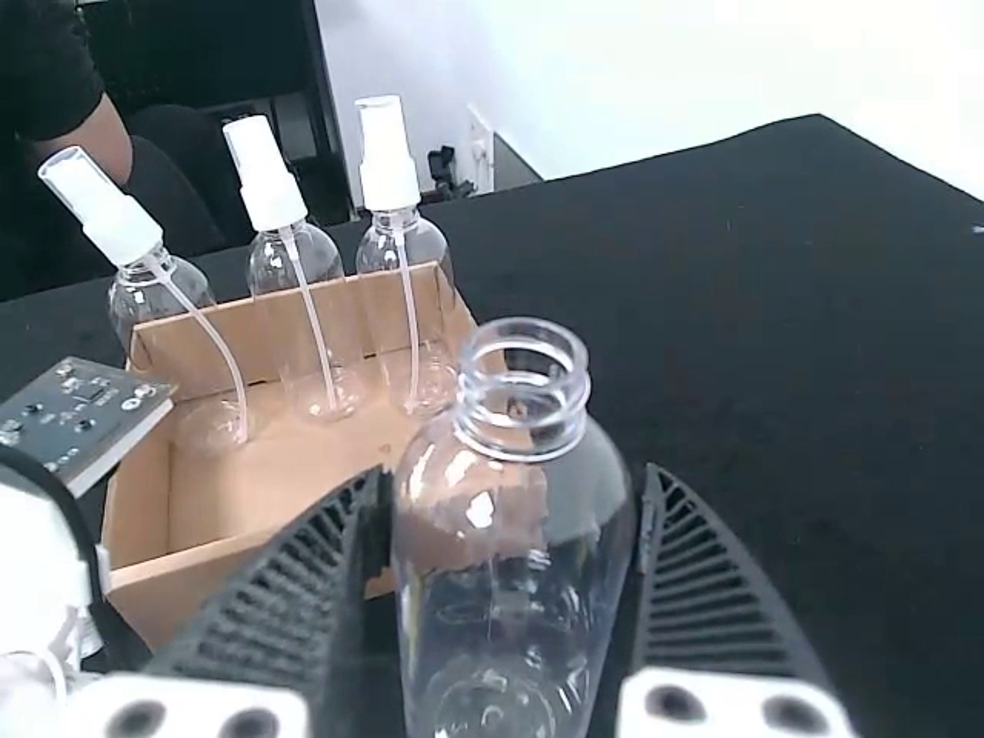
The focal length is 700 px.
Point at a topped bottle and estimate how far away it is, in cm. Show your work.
Pixel: (309, 322)
Edges: (259, 116), (329, 420)
Apparent size = sqrt((329 - 259)^2 + (420 - 116)^2) = 312 px
Physical size ≈ 13.4 cm
Depth = focal length * physical size / apparent size = 700 * 13.4 / 312 = 30.1 cm
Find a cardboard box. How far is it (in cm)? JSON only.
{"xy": [186, 514], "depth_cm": 29.9}
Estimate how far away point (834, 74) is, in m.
0.551
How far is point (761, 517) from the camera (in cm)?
27.7
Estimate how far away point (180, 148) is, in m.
1.001
